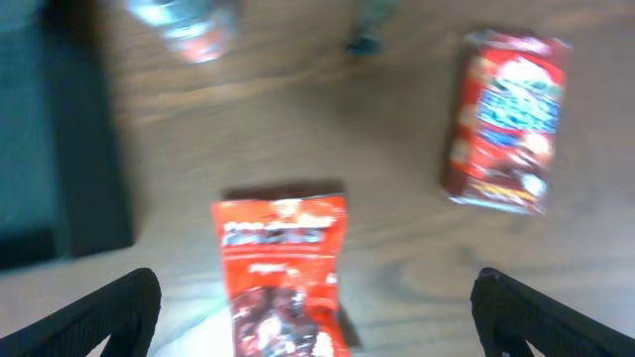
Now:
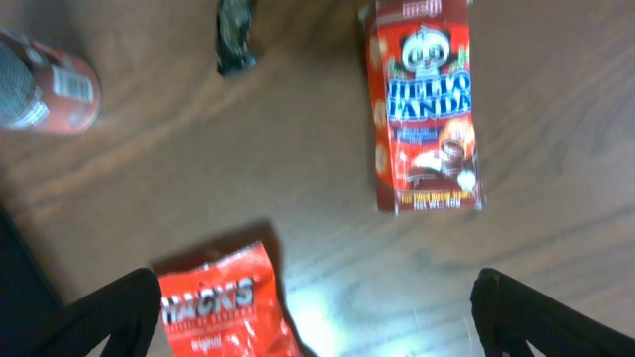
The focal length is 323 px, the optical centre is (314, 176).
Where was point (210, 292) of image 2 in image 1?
[280, 225]
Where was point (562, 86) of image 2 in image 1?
[611, 144]
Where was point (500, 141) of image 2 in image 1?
[553, 173]
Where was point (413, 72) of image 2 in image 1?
[508, 89]
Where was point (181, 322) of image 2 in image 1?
[242, 246]
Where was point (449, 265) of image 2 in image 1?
[487, 266]
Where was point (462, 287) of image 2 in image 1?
hidden
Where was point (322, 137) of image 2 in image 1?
[409, 127]
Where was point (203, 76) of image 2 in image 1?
[326, 51]
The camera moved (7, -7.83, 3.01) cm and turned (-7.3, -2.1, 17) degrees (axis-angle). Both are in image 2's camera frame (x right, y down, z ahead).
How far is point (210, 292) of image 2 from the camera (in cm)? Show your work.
Match in image 1: (280, 225)
Lens distortion: small
Without the rotation = (280, 225) rotated by (7.3, 2.1, -17) degrees = (302, 190)
Disparity in y = 190 - 292 = -102 px
Pixels from centre = 190 - 176 = 14 px
Depth = (focal length * move down - pixels from centre * move ahead) / disparity = (323 * (-7.83) - 14 * 3.01) / (-102) = (-2529.09 - 42.14) / (-102) = -2571.23 / (-102) = 25.2 cm
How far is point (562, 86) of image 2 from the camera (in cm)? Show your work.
Match in image 1: (611, 144)
Lens distortion: small
Without the rotation = (611, 144) rotated by (7.3, 2.1, -17) degrees = (615, 5)
Disparity in y = 5 - 86 = -81 px
Pixels from centre = 5 - 176 = -171 px
Depth = (focal length * move down - pixels from centre * move ahead) / disparity = (323 * (-7.83) - (-171) * 3.01) / (-81) = (-2529.09 - (-514.71)) / (-81) = -2014.38 / (-81) = 24.9 cm
